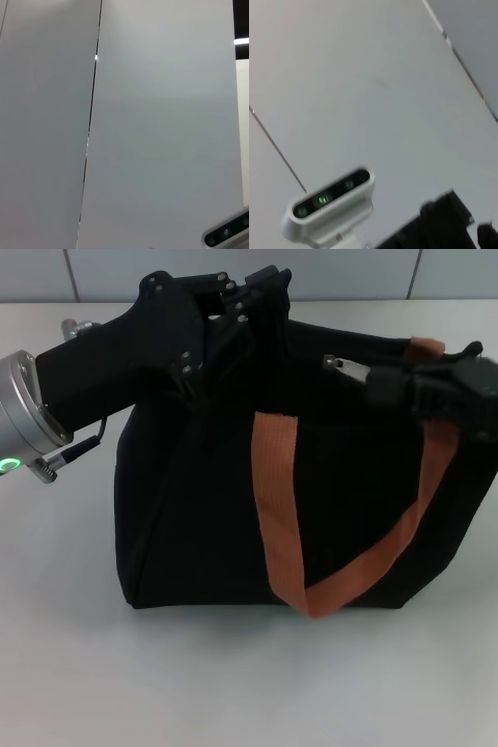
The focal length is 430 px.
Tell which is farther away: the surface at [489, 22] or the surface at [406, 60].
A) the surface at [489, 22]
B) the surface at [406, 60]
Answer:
B
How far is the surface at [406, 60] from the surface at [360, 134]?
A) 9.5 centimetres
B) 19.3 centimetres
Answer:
B
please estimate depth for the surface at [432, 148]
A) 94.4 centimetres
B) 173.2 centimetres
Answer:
A
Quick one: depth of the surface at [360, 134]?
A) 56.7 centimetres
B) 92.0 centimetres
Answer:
B
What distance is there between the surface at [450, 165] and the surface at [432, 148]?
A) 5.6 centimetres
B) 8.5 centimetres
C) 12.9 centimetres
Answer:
A
